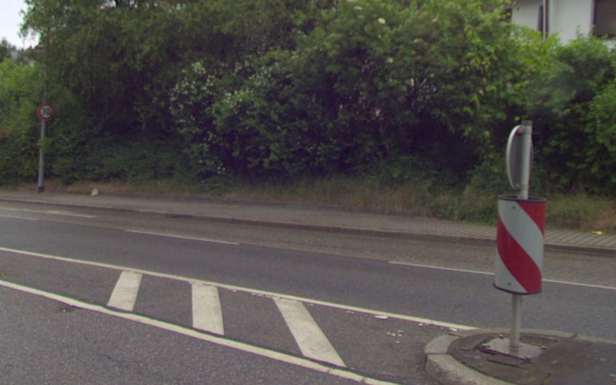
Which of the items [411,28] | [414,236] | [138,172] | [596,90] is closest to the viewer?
[414,236]

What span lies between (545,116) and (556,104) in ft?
3.48

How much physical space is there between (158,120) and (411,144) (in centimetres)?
782

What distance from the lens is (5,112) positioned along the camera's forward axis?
2651cm

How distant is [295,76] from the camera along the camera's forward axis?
17071 millimetres

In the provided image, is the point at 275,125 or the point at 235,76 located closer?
the point at 275,125

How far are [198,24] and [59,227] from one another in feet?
25.5

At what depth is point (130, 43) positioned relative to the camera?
1941 cm

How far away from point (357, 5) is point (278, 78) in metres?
3.39

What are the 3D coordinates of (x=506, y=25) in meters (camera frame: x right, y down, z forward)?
(4.19, -3.45, 15.05)

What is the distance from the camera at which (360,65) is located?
627 inches

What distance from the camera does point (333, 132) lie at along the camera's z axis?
16876mm

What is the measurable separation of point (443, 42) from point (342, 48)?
2.20m

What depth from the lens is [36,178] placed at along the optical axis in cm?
2504

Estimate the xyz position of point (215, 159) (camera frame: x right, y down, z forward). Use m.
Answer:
(-2.58, -0.88, 19.29)

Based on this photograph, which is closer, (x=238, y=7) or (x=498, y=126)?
(x=498, y=126)

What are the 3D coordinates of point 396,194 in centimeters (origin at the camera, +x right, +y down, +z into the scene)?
(193, 3, 1575)

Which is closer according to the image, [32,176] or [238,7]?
[238,7]

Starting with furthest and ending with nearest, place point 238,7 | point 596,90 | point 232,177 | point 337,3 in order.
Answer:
point 232,177, point 238,7, point 337,3, point 596,90

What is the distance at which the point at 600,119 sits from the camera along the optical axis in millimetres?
13588

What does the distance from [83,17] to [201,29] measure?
3769 millimetres

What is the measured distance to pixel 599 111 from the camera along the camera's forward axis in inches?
519

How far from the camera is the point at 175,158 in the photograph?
20.6 meters
